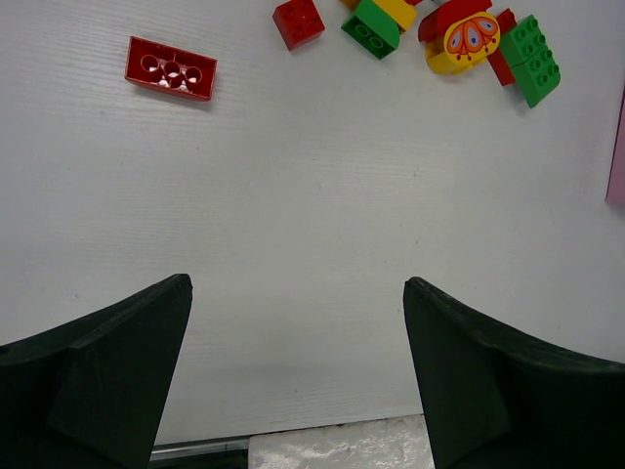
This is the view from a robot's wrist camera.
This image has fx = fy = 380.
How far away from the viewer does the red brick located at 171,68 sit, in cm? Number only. 29.5
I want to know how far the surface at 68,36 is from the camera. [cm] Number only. 28.4
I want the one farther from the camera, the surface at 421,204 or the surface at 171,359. surface at 421,204
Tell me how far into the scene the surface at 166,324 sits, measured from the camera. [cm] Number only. 12.6
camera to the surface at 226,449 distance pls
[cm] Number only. 36.5
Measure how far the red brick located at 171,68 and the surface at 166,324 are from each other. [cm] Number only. 24.1
